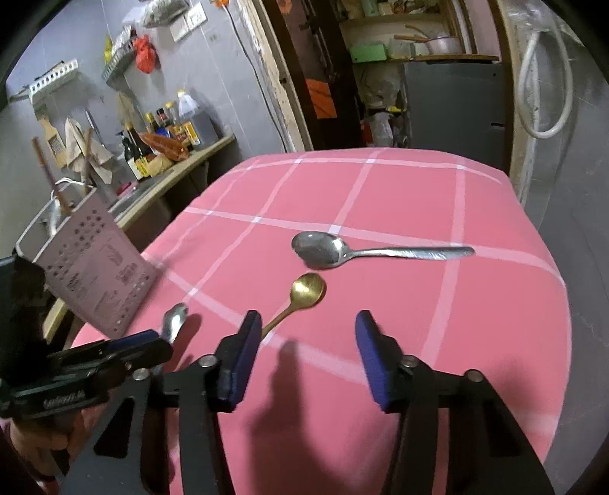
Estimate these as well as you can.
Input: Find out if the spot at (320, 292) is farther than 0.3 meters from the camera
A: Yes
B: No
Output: B
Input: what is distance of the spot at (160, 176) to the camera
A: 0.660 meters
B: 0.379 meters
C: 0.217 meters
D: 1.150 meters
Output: A
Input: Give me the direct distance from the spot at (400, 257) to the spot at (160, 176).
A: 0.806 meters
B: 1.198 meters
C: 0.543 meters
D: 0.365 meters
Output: A
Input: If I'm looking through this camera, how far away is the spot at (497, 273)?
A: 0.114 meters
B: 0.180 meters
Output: A
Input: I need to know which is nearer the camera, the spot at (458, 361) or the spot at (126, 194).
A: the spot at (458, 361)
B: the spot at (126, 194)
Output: A
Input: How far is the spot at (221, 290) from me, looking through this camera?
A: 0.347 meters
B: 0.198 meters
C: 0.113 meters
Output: B
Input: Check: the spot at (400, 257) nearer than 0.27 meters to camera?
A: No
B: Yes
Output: B
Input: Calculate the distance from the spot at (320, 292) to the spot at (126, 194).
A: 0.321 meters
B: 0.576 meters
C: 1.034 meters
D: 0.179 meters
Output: C
